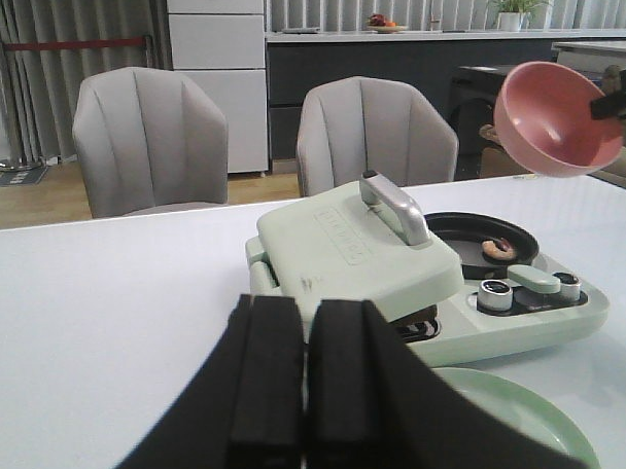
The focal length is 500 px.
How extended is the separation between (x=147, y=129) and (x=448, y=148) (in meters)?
0.993

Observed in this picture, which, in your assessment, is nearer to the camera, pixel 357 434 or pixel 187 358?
pixel 357 434

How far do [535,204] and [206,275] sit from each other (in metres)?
0.649

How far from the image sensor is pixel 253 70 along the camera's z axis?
3.235 metres

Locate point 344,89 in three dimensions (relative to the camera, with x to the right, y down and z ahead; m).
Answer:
(0.093, -0.430, 1.486)

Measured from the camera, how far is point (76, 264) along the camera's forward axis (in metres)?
0.745

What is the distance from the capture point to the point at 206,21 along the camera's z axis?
10.042ft

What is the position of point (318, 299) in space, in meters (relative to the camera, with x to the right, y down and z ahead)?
(0.005, 0.060, 0.470)

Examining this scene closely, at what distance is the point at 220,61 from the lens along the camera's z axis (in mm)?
3171

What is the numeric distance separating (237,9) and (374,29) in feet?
3.518

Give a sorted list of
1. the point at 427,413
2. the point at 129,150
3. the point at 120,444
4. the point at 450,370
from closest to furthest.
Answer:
1. the point at 427,413
2. the point at 120,444
3. the point at 450,370
4. the point at 129,150

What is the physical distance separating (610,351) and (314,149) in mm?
964

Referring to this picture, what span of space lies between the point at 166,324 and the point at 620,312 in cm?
55.7

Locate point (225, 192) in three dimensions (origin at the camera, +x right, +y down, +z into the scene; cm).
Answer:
(-31.1, -14.9, 179.9)

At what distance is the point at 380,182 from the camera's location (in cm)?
56.0

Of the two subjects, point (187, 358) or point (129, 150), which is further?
point (129, 150)

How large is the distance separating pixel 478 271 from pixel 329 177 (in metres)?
0.916

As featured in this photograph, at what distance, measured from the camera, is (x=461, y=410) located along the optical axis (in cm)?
7.4

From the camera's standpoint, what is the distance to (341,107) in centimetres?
147.6

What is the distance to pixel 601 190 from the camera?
1.051 meters

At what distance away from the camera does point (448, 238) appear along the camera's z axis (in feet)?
2.300

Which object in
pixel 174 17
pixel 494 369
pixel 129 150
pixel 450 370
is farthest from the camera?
pixel 174 17

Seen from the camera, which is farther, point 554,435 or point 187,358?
point 187,358
